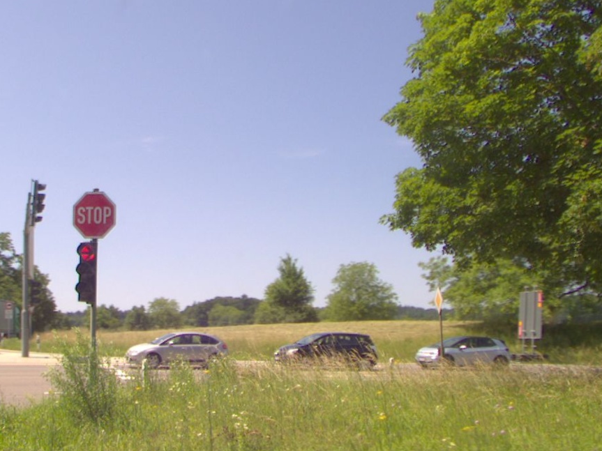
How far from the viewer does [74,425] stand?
7.98m

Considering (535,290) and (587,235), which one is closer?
(587,235)

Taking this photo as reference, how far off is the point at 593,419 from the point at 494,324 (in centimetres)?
4517

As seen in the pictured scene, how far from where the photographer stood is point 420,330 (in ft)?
171

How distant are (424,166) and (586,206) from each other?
6696 millimetres

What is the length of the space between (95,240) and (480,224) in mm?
8284

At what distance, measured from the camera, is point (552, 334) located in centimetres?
5119

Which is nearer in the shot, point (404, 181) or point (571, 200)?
point (571, 200)

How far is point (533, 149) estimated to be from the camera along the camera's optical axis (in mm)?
15832

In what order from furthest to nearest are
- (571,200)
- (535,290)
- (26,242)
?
1. (535,290)
2. (26,242)
3. (571,200)

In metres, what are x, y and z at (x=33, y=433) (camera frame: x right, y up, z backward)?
(-3.01, -2.24, -7.18)

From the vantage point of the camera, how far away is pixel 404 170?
18.7 meters

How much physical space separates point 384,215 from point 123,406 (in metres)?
7.86

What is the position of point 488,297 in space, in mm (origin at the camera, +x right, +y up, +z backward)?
(12273, -4816, -48341)

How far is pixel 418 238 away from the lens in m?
16.5

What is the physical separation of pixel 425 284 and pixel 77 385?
4686 cm

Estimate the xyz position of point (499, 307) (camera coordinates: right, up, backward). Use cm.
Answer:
(1310, -547, -4885)

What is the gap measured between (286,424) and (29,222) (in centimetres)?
2278

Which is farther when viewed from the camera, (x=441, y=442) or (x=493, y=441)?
(x=441, y=442)

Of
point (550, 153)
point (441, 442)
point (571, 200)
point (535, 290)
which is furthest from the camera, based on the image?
point (535, 290)

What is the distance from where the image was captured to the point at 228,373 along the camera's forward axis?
12063 millimetres

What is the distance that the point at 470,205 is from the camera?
14352 millimetres

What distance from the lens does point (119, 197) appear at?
13246 mm
